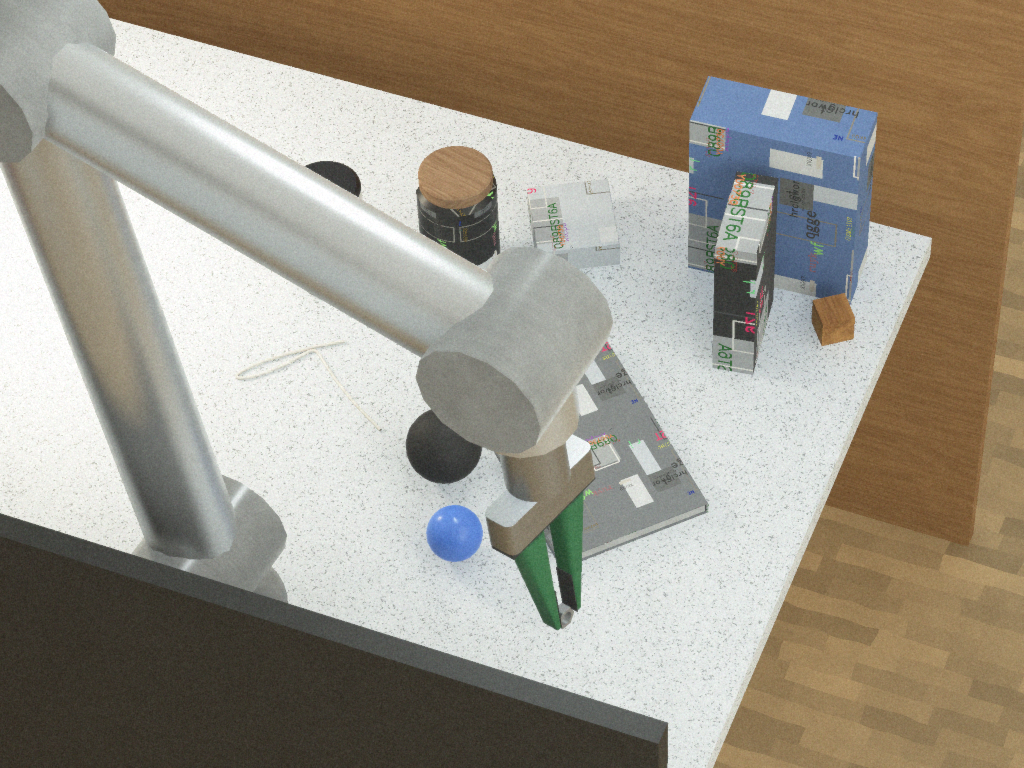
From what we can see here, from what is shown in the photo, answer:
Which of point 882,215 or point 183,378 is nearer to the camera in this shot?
point 183,378

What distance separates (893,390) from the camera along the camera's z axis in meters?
3.714

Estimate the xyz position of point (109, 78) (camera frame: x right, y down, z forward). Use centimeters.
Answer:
(-27.9, -21.2, 230.9)

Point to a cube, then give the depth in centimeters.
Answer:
(833,319), 296.4 centimeters

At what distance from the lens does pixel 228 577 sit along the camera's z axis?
268.9cm

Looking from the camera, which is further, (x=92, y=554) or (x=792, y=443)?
(x=792, y=443)

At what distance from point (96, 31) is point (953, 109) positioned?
1248 mm

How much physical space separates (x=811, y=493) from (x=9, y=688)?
70.4cm

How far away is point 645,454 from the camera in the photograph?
2.896 m

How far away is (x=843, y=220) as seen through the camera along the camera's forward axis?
2930 millimetres

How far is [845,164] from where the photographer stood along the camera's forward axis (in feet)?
9.431

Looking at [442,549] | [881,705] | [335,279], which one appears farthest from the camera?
[881,705]

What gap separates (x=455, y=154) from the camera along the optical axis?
116.78 inches

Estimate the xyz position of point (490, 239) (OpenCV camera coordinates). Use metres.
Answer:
(-0.019, -0.130, 2.990)

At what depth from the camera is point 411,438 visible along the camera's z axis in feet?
9.406

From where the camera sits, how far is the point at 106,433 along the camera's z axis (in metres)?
2.592

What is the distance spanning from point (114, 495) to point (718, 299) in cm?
55.3

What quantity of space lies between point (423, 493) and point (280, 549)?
0.618ft
